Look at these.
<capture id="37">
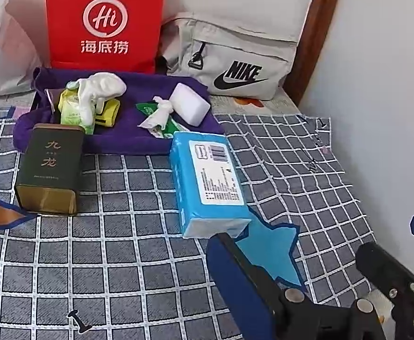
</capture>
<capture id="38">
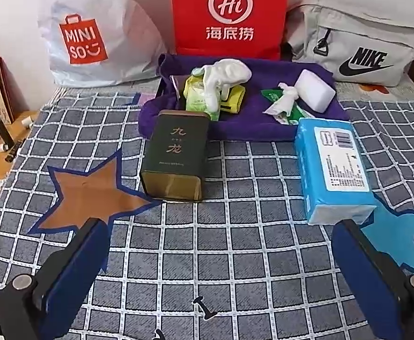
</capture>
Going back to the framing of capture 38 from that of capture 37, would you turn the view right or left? left
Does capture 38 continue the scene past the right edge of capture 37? no
